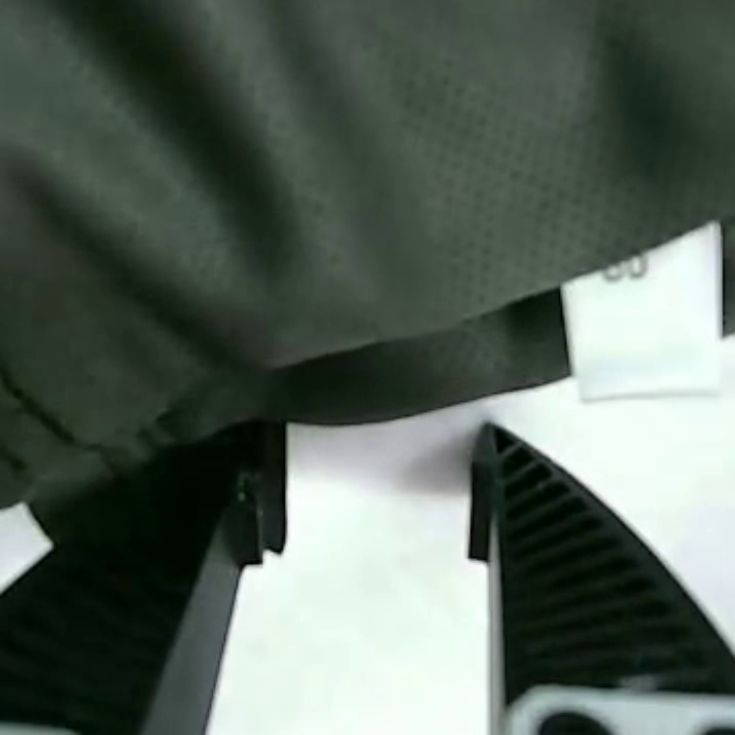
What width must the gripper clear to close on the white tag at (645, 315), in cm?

approx. 1.8 cm

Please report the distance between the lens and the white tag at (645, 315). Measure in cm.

approx. 10.7 cm

